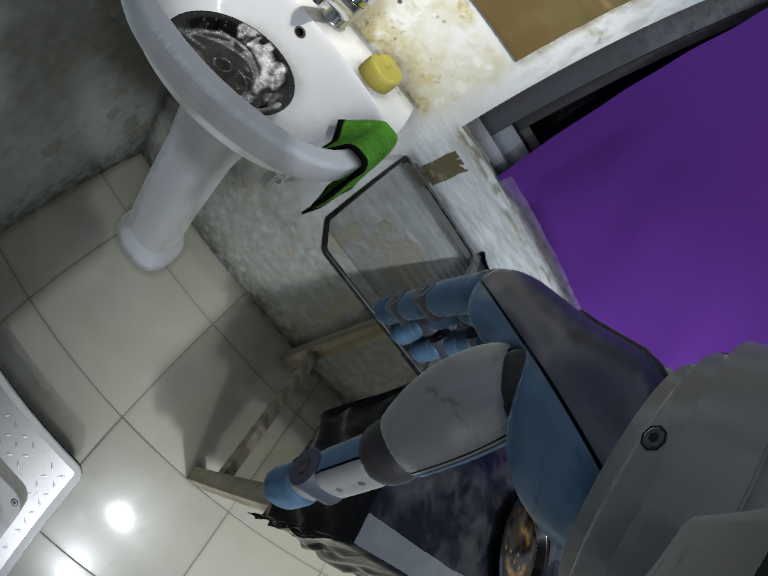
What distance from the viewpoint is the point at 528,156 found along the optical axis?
24.16 inches

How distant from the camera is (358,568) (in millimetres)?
421

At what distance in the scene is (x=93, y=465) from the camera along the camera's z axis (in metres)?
0.660

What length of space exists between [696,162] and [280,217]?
94.1 cm

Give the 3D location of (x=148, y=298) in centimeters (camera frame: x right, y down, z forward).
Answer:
(-67.7, 3.0, 92.8)

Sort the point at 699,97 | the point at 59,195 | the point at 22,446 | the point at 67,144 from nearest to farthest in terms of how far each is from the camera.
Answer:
the point at 699,97, the point at 22,446, the point at 67,144, the point at 59,195

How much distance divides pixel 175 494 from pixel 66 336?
50.8 centimetres

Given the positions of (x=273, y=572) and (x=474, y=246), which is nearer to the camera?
(x=474, y=246)

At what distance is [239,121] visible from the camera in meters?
0.334

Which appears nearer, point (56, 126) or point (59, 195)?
point (56, 126)

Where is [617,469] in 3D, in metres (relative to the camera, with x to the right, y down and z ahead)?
(0.034, 0.027, 0.043)

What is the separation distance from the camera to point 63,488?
0.479m

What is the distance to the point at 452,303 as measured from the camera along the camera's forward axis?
0.444 ft

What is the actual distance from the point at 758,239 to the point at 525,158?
0.527m

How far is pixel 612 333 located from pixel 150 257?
1.105 metres

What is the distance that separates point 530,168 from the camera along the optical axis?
0.625 m

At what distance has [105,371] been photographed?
2.534ft

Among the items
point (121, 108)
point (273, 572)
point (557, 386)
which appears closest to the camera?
point (557, 386)

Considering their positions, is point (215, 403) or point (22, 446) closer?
point (22, 446)

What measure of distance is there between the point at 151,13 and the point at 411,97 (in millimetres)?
475

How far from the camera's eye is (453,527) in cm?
44.7

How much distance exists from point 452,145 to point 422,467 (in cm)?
66.4

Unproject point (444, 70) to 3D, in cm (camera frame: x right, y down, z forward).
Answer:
(10.7, -38.5, 57.9)
